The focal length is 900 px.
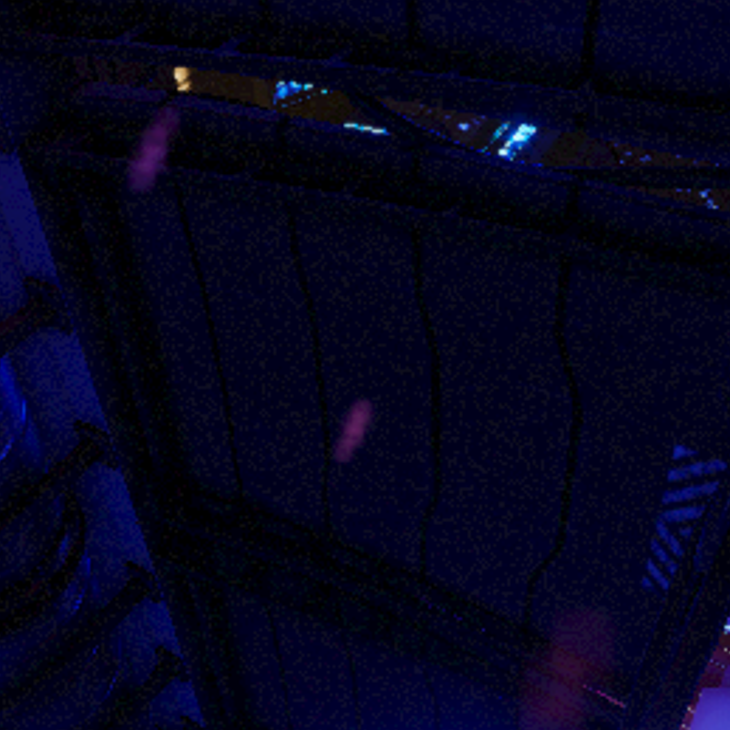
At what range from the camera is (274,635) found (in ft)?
30.8

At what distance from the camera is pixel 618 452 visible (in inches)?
210

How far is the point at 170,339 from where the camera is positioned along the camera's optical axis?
682 centimetres

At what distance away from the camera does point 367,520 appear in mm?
7199

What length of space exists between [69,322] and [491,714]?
489 cm

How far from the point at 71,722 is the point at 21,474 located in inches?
125

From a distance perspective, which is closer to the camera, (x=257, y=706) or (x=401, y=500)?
(x=401, y=500)

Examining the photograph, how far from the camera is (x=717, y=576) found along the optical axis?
2.81 metres

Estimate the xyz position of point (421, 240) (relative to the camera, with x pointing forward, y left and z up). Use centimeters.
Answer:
(513, -30, 71)

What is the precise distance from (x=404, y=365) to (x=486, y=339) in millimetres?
688

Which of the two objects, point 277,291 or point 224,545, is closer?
point 277,291

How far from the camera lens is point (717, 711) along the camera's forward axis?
133 feet

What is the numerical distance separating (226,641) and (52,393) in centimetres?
375

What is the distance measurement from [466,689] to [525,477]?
117 inches

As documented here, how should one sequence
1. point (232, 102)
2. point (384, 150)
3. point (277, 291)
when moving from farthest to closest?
point (277, 291)
point (232, 102)
point (384, 150)

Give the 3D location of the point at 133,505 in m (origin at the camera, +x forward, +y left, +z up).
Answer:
(7.93, 2.08, -1.24)

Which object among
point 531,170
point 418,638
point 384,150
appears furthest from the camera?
point 418,638

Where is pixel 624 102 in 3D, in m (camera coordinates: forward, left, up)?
(3.84, -1.06, 1.10)

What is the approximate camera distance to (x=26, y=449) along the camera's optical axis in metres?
7.06

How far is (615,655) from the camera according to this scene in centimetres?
655

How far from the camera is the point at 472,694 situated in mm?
8065

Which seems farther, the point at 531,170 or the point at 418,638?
the point at 418,638

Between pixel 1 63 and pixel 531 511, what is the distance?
4387 mm
